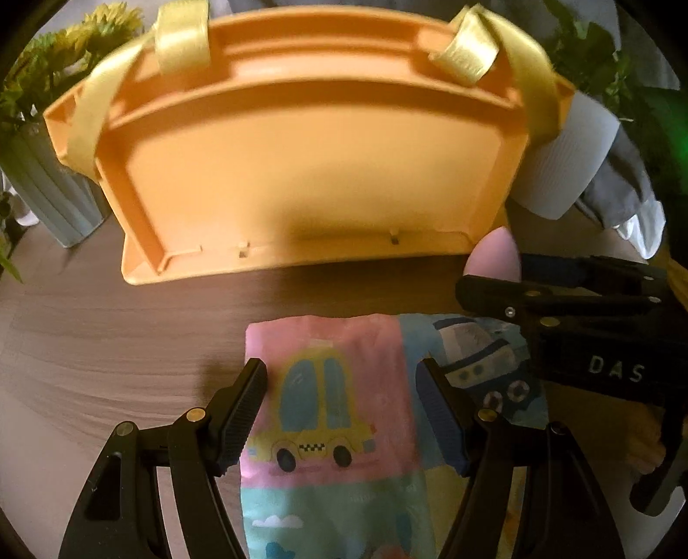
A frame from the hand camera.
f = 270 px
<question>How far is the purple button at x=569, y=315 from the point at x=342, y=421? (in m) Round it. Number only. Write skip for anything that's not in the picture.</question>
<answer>skip</answer>
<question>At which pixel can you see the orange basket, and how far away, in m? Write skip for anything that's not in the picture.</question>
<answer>x=301, y=172, 0.13 metres</answer>
